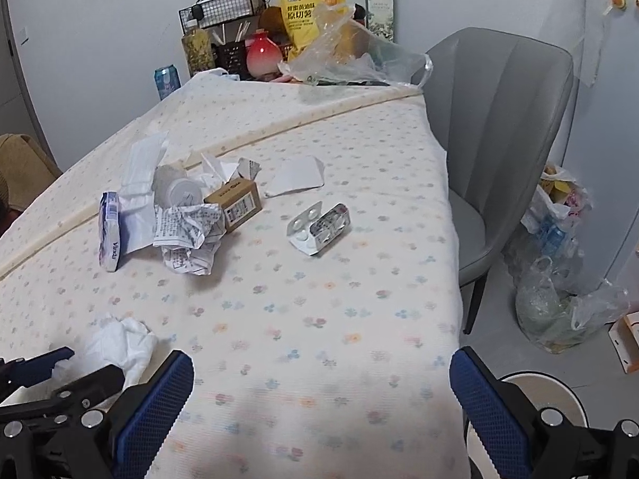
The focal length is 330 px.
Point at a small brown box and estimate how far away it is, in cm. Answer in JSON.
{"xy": [236, 202], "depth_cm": 28.5}
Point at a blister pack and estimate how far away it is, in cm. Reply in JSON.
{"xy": [321, 228], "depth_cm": 24.4}
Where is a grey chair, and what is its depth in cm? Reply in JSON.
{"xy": [495, 117], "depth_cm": 64.4}
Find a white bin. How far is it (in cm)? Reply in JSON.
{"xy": [540, 398], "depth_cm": 46.1}
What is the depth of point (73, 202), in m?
0.396
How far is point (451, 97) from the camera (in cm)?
74.0
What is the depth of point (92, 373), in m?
0.146
